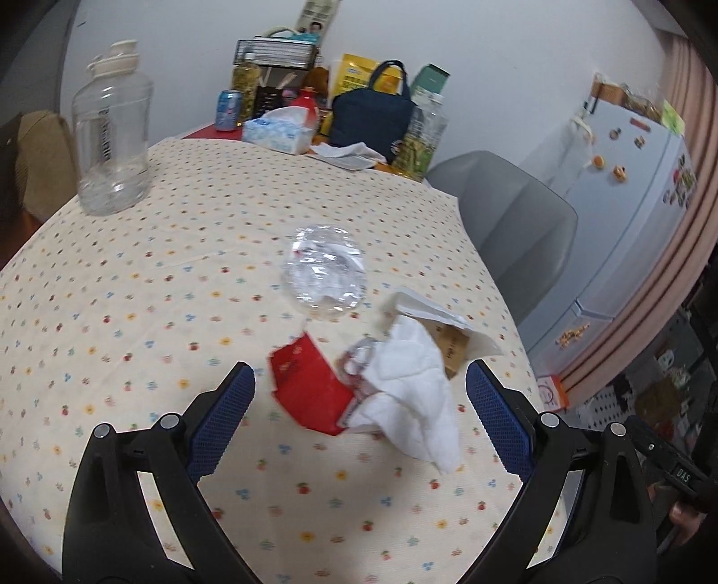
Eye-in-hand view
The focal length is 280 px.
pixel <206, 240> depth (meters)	0.26
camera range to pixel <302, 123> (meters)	0.51
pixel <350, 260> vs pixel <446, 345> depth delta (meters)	0.04
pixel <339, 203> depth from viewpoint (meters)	0.41
